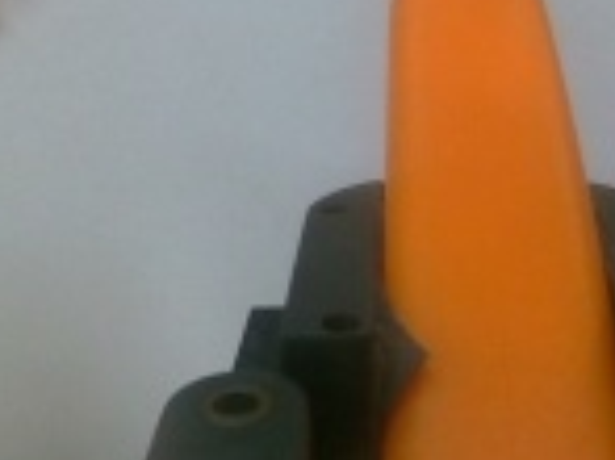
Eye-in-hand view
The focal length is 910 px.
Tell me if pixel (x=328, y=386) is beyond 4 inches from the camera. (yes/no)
No.
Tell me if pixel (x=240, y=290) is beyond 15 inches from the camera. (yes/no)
No.
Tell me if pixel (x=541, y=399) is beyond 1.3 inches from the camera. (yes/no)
Yes.
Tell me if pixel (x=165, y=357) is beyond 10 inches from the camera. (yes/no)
No.
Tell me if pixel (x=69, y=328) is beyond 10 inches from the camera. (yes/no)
No.
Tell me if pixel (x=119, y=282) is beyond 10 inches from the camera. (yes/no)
No.
